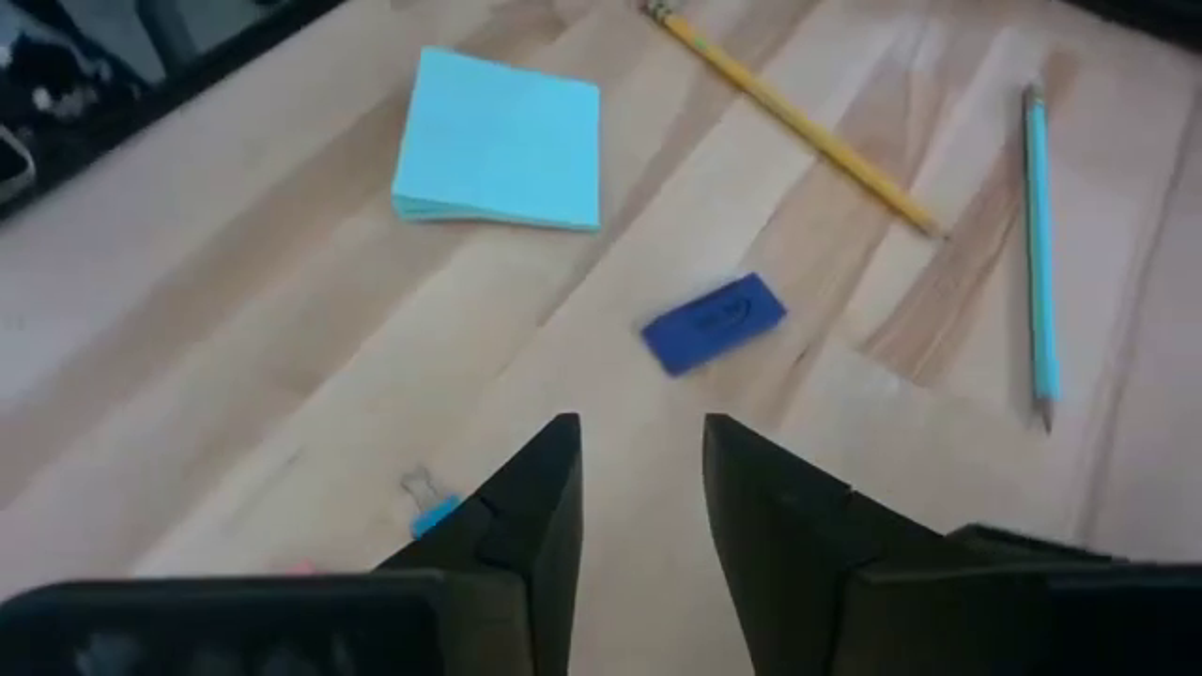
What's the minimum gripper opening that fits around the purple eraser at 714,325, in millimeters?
24mm

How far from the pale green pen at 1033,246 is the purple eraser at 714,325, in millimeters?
148mm

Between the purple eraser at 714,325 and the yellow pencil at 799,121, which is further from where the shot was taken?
the yellow pencil

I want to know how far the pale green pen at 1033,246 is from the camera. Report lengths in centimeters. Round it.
26cm

